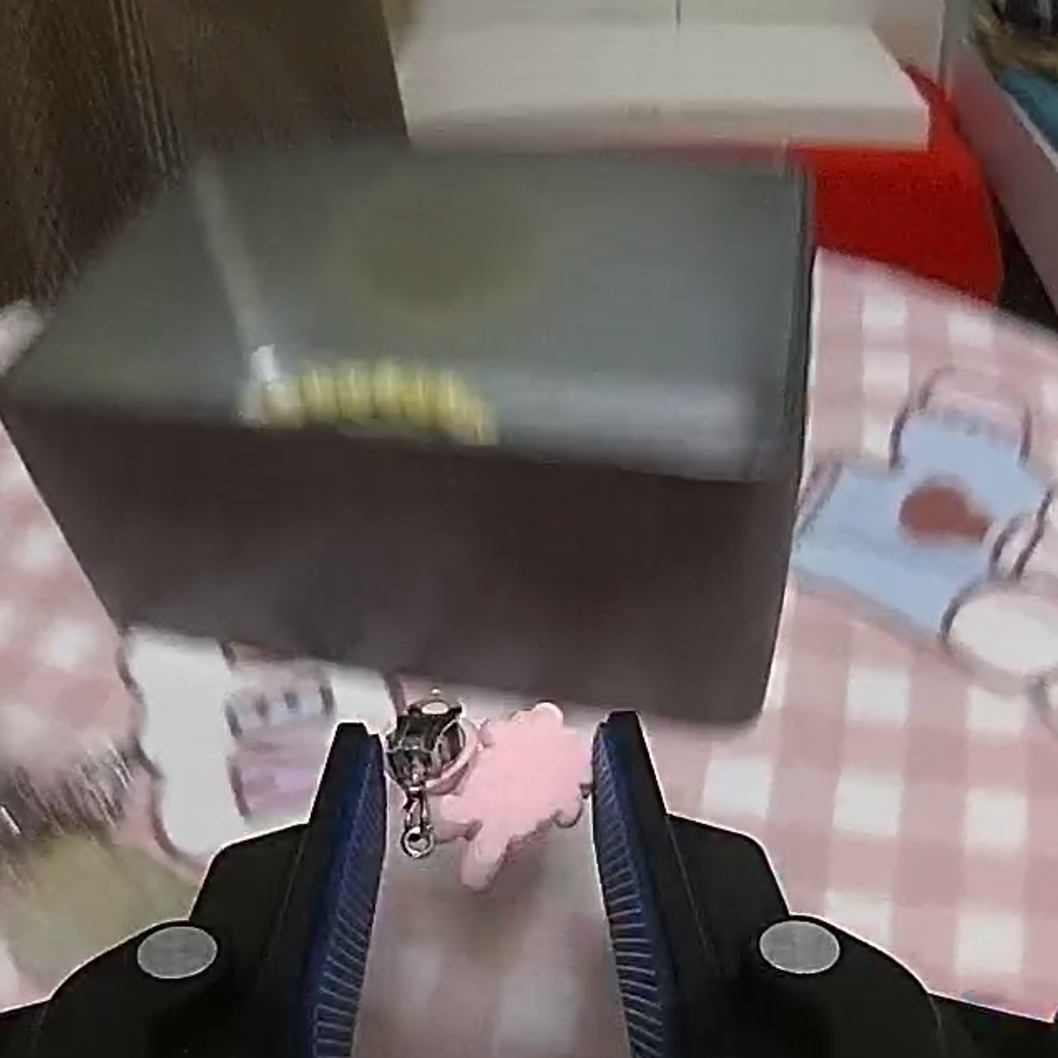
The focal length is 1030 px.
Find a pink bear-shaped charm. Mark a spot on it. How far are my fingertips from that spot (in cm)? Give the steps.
Where the fingertips would meet: at (487, 798), depth ≈ 12.9 cm
Pink bear-shaped charm: at (529, 769), depth ≈ 12.9 cm
Ahead = object depth - fingertip depth = 12.9 - 12.9 = 0.0 cm
Right of the fingertips ≈ 0.5 cm
Down from the fingertips ≈ -0.4 cm
Total distance = sqrt(ahead^2 + right^2 + down^2) = sqrt(0.0^2 + 0.5^2 + (-0.4)^2) = 0.6 cm
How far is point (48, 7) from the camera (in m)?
0.574
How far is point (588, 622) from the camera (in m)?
0.170
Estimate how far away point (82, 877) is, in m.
0.167
